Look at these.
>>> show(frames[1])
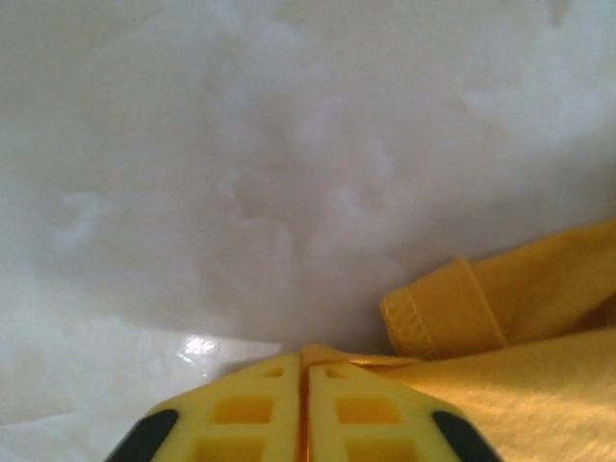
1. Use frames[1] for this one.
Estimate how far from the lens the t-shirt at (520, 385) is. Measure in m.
0.085 meters
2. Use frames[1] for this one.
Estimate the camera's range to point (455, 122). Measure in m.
0.086 meters
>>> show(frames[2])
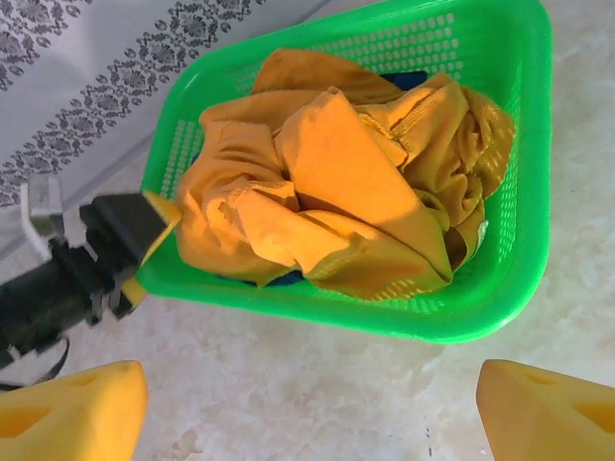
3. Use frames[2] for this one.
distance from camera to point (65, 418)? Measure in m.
0.065 meters
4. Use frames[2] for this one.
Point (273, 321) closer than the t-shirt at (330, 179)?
Nope
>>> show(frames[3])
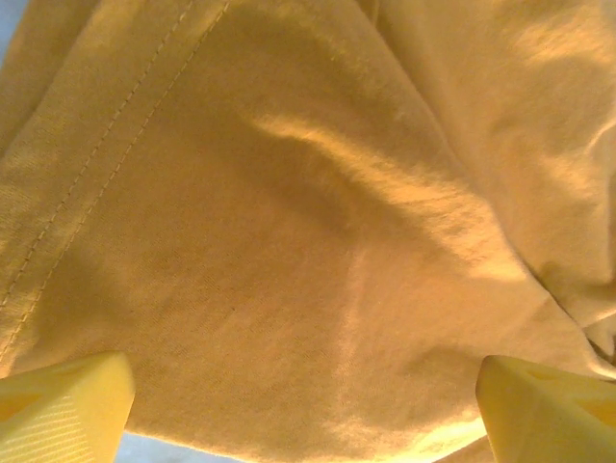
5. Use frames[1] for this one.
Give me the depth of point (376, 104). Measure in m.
0.085 meters
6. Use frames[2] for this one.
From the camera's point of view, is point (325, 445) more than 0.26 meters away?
Yep
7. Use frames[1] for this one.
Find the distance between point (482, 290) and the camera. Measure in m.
0.091 meters
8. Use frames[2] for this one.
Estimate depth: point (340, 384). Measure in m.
0.357 meters
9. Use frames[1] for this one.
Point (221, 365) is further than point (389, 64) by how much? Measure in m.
0.022 meters
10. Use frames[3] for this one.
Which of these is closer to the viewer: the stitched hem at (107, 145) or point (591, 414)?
Point (591, 414)
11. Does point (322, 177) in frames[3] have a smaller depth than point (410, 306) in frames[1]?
Nope
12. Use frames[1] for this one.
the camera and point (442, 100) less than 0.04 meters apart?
Nope
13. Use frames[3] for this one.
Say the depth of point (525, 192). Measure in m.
0.145 meters
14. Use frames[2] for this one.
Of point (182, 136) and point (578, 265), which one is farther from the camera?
Point (182, 136)
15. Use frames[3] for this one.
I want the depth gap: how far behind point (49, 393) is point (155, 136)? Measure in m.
0.032 meters
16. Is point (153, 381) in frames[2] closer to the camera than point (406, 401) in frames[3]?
Nope
